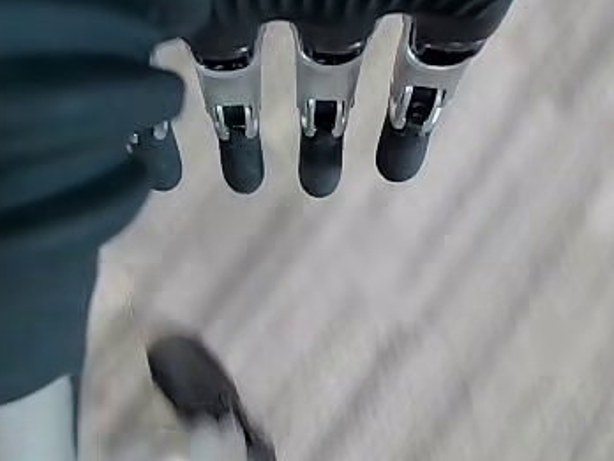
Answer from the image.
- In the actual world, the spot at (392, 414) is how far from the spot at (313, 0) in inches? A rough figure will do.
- About 21 inches
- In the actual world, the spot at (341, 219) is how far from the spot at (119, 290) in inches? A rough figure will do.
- About 10 inches
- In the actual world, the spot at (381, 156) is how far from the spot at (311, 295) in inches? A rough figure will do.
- About 16 inches
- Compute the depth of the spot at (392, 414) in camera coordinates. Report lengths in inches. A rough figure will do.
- About 22 inches
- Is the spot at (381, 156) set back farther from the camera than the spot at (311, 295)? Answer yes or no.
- No
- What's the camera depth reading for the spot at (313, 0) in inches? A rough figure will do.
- About 4 inches
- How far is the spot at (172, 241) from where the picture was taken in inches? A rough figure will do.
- About 23 inches
